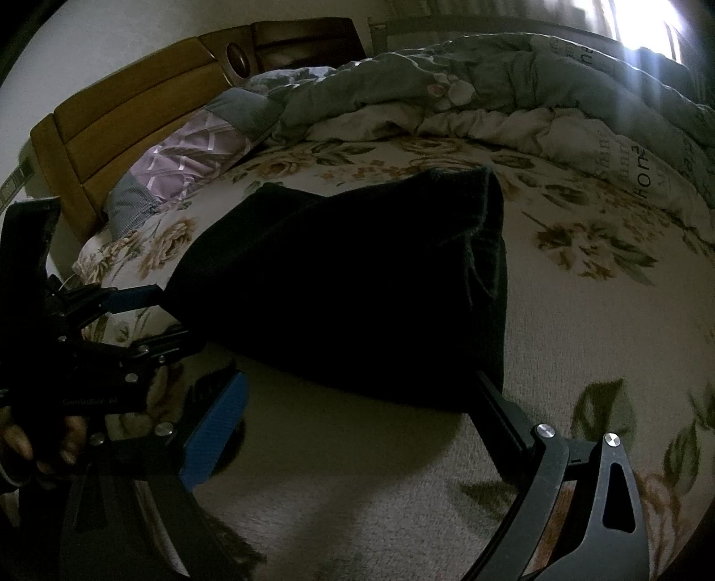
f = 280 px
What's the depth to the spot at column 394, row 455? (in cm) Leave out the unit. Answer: 12.6
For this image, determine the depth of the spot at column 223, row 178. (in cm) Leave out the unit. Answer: 60.6
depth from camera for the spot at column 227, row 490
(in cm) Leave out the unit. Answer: 11.9
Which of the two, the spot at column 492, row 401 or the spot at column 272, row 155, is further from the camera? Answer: spot at column 272, row 155
